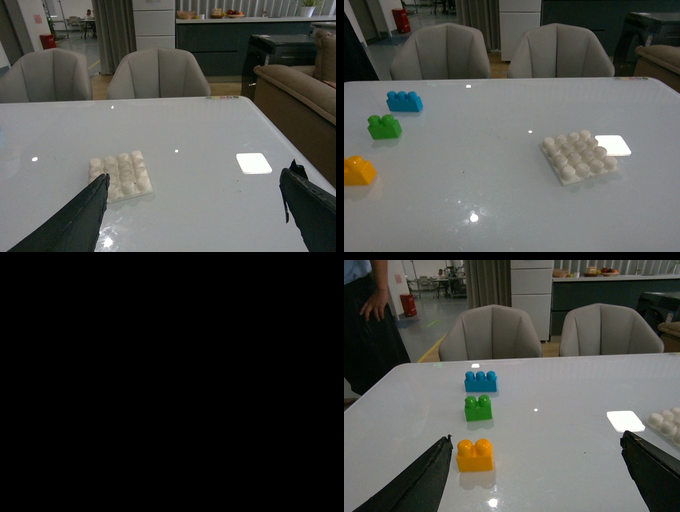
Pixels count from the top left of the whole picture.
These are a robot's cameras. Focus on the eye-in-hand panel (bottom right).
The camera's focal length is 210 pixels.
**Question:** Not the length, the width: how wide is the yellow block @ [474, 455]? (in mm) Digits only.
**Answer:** 64

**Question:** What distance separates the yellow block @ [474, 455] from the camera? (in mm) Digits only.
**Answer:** 367

